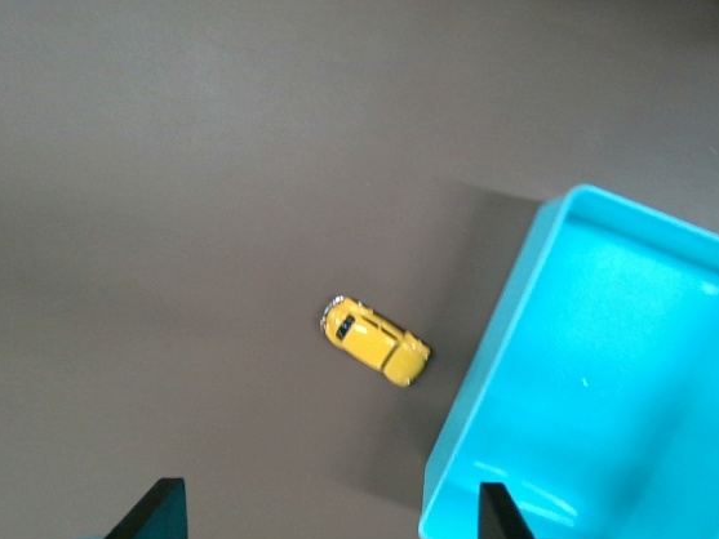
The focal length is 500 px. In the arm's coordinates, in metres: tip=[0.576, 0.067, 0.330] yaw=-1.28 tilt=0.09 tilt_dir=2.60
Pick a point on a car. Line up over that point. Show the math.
Car: pixel (376, 343)
Spot straight below the gripper: (375, 319)
Offset right in the picture ≈ 0.001 m
Offset up in the picture ≈ -0.021 m
Picture right, in the arm's axes = (cos(yaw), sin(yaw)) = (cos(-1.28), sin(-1.28)) = (0.287, -0.958)
Picture up, in the arm's axes = (-sin(yaw), cos(yaw)) = (0.958, 0.287)
Move = offset right · picture right + offset up · picture up = 0.001 · (0.287, -0.958) + (-0.021) · (0.958, 0.287) = (-0.020, -0.007) m
Target = tip + move = (0.576, 0.067) + (-0.020, -0.007) = (0.556, 0.060) m
Distance to move = √((-0.020)² + (-0.007)²) = 0.021 m
Lined up to begin with (within 0.02 m)? 0.021 ≥ 0.02, so no
